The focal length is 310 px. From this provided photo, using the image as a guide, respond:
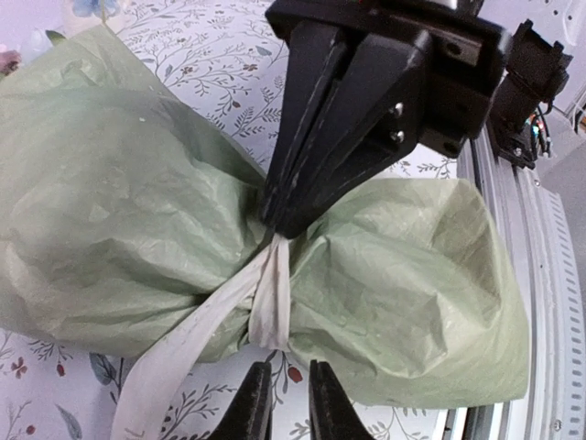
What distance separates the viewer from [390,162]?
0.134 m

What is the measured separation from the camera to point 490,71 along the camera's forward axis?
0.086 metres

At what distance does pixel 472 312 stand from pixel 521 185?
0.924 ft

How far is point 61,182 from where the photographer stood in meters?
0.104

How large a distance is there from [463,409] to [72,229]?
0.248 m

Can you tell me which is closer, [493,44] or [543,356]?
[493,44]

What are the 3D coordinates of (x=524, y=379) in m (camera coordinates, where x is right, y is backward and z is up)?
(0.130, -0.123, -0.091)

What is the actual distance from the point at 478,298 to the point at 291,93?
118 millimetres

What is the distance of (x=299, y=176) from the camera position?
0.348ft

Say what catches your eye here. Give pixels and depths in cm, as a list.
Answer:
- cream ribbon (269,297): 11.8 cm

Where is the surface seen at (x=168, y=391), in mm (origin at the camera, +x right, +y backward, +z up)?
(-46, -100, -67)

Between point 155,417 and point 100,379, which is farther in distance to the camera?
point 100,379

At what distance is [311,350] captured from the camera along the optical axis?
12.2 centimetres

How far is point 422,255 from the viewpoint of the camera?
5.17 inches

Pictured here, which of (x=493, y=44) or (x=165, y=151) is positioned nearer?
(x=493, y=44)

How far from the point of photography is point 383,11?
9.5 cm

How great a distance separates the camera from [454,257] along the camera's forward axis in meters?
0.145

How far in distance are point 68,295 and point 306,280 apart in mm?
100
